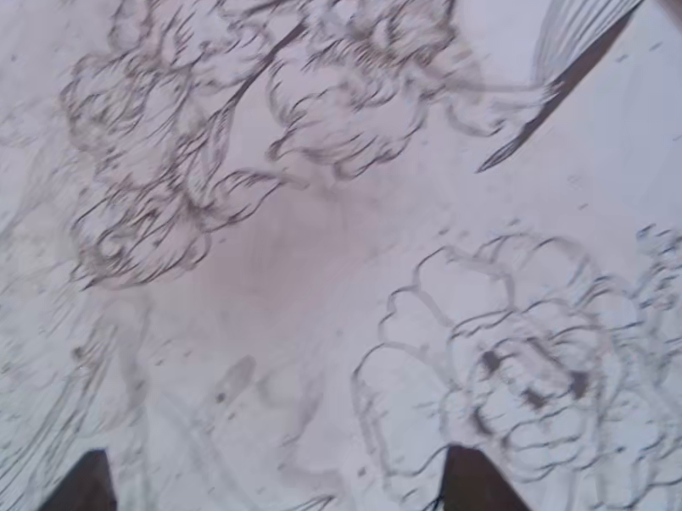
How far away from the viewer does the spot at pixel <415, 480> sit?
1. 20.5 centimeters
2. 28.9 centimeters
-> 1
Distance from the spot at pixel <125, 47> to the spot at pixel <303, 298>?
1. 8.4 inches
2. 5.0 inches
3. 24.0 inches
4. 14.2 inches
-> 2
